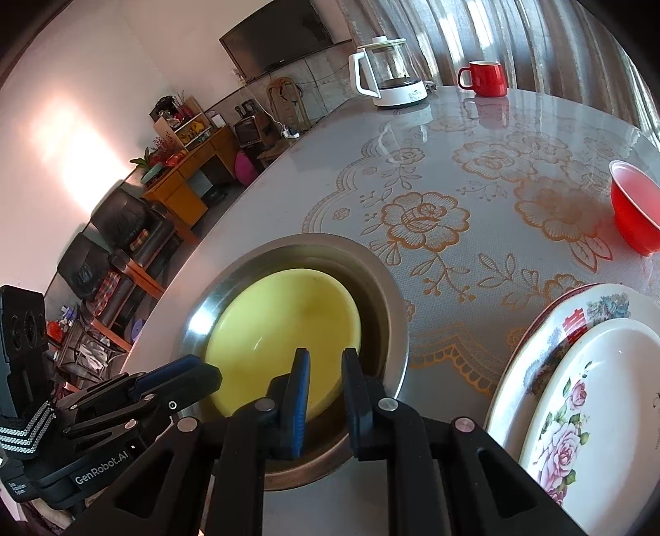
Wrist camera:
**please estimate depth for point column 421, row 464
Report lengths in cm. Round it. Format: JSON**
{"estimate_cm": 5}

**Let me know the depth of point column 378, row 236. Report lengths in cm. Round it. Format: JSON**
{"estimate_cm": 24}

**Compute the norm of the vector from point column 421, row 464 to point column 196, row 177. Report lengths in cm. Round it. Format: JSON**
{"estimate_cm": 317}

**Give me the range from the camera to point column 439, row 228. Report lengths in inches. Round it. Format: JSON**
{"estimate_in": 8}

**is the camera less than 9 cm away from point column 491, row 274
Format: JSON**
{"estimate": false}

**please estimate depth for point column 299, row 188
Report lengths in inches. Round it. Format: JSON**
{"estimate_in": 14}

